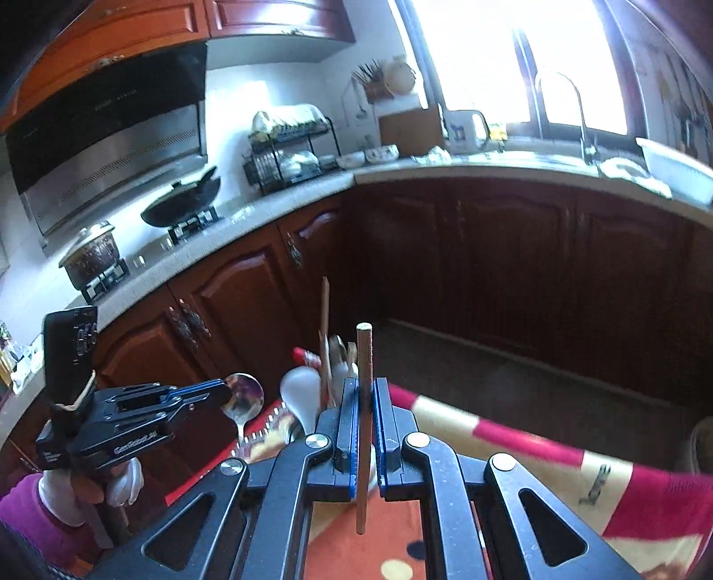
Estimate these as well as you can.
### Which of the spot at pixel (128, 372) and the spot at pixel (276, 325) is at the front, depth-wise? Tell me briefly.
I'd say the spot at pixel (128, 372).

### How far into the scene is the spot at pixel (422, 347), counting from the camera? Roughly is fine. Tell me briefly.
Estimated at 1233 mm.

### depth from camera for the spot at pixel (494, 504)
Roughly is fine. Tell me briefly.
Maybe 54 mm.

### If you measured straight from the spot at pixel (128, 372) to the spot at pixel (422, 347) with a ruler, what would you get? Roughly is fine. Tell me briefly.
Somewhere around 1155 mm.

### Distance of the spot at pixel (485, 292) from the lens? Roughly is fine. Tell me briefly.
Maybe 944 mm.

### Work out how far the spot at pixel (458, 391) is from the camera's viewpoint. Roughly is fine. Tell me briefly.
It's 995 mm away.

### What's the depth of the spot at pixel (367, 544) in this frame? Roughly is fine. Tell me briefly.
The spot at pixel (367, 544) sits about 264 mm away.

### Please determine how far apart the spot at pixel (458, 391) and the spot at pixel (494, 504) are. Roughly is fine. Tell me briefly.
approx 1032 mm

